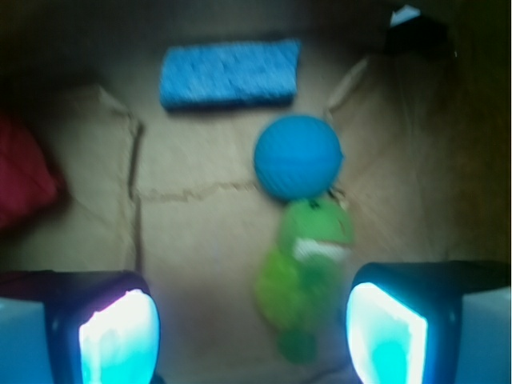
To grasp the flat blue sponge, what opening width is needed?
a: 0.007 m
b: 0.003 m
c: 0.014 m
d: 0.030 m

d

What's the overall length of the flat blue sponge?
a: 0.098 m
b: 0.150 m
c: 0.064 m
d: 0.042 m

c

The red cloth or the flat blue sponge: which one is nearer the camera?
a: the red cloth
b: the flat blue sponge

a

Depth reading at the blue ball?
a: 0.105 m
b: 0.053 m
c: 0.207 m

a

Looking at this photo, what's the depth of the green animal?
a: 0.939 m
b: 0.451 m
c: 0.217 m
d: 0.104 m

d

